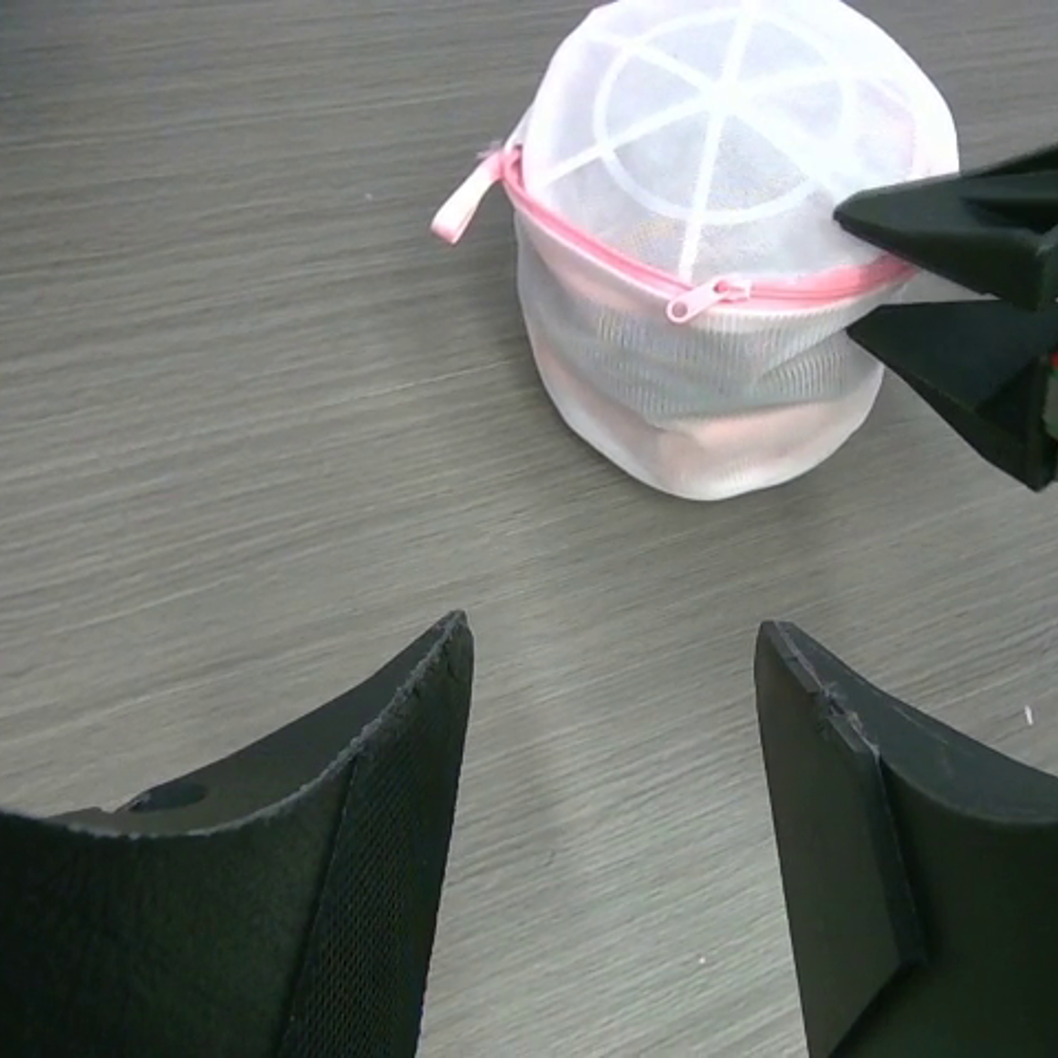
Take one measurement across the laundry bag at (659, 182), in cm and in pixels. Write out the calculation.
Real span ≈ 14.1 cm
Opposite edges: (537, 93), (850, 321)
Span in the image = √((850 − 537)² + (321 − 93)²) = 387 px
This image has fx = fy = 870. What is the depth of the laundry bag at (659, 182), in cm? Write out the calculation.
Depth = focal length × real span / span in the image = 870 × 14.1 / 387 = 31.7 cm
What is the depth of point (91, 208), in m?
0.387
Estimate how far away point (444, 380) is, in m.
0.399
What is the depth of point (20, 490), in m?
0.342
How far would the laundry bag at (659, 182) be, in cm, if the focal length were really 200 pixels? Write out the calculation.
Depth = focal length × real span / span in the image = 200 × 14.1 / 387 = 7.3 cm
